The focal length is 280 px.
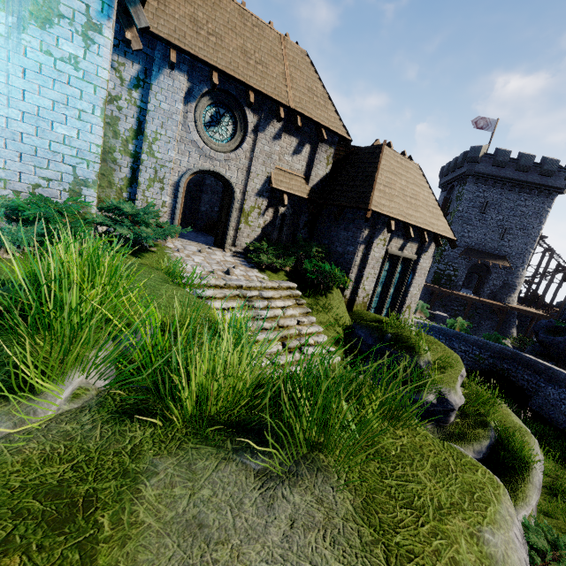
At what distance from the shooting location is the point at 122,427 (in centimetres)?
185

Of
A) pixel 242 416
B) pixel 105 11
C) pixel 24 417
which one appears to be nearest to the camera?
pixel 24 417

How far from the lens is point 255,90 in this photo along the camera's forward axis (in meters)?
10.0

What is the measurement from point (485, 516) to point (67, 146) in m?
8.39

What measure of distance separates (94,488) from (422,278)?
51.2ft

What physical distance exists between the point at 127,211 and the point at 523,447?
1195 cm

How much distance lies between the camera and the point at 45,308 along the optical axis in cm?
228

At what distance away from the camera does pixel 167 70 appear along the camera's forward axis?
8781mm

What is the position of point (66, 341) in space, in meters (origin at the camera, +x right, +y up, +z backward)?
(-1.35, -0.37, -1.76)

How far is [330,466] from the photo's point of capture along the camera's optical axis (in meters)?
1.86

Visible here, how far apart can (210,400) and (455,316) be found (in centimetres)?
4121

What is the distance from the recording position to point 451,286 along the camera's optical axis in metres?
36.8

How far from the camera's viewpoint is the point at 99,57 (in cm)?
584

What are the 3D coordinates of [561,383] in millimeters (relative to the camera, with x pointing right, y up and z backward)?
(14758, -5326, -15016)

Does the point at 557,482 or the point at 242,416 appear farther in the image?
the point at 557,482

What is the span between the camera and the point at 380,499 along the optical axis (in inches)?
66.7

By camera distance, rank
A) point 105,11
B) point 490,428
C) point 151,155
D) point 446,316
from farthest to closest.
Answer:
point 446,316
point 151,155
point 490,428
point 105,11

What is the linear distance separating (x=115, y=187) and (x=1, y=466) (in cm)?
953

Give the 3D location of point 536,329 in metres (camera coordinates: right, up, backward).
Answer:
(18.40, -3.37, -20.55)

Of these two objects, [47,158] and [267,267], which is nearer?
[47,158]

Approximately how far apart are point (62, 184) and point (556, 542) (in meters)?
13.6

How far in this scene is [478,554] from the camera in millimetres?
1578

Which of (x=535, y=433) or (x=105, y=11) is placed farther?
(x=535, y=433)
